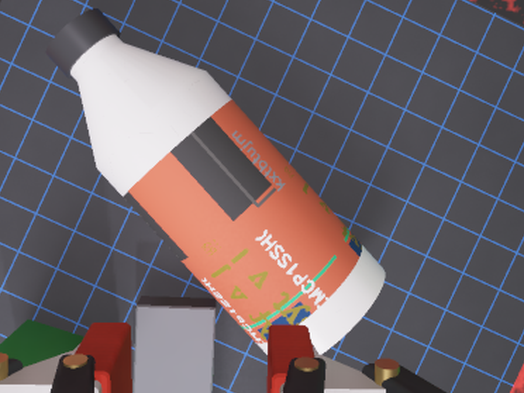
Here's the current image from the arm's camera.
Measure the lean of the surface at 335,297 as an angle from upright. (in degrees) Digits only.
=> 74
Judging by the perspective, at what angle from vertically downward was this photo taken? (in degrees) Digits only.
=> 6
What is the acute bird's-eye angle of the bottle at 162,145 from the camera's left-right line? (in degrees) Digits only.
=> 48
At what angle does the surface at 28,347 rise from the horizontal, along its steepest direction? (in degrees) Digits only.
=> 90
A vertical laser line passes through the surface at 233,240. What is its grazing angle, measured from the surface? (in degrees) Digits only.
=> 79
